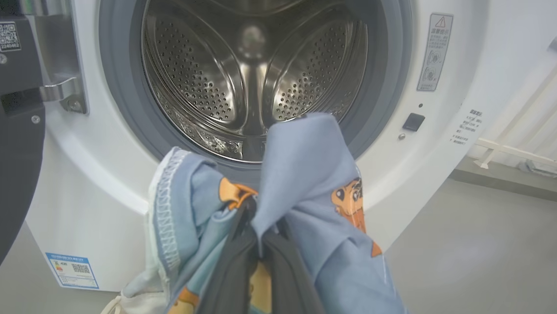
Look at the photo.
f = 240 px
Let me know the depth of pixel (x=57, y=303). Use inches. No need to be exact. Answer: 16in
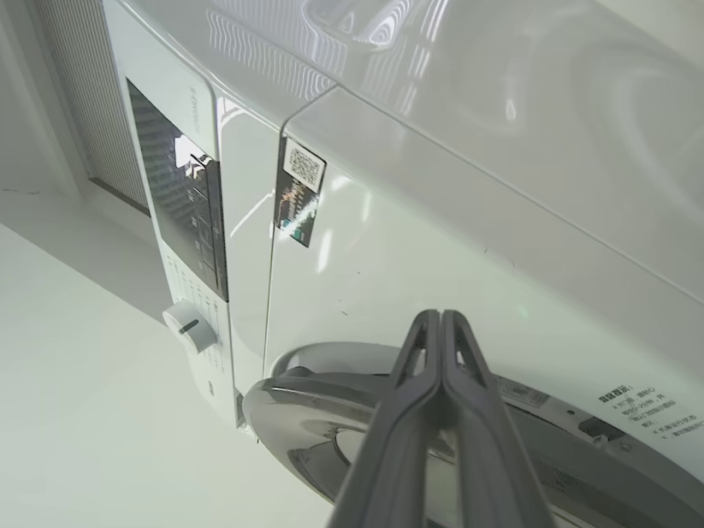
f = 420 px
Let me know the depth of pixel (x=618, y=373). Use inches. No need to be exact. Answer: 7in
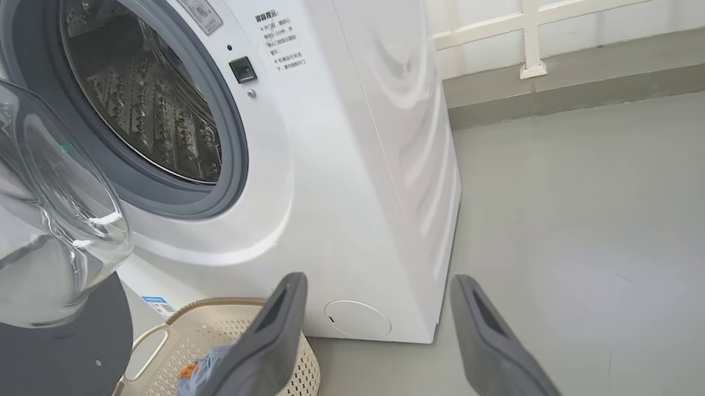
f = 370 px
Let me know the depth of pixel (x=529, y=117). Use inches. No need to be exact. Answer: 40in
